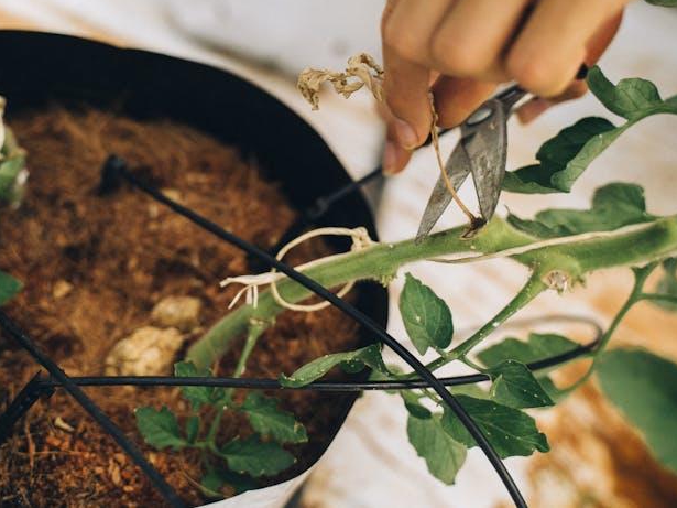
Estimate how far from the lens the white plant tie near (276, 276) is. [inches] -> ~19.9 inches
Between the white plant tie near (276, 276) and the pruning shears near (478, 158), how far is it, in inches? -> ~3.5 inches
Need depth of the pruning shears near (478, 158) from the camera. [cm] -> ~49.1 centimetres
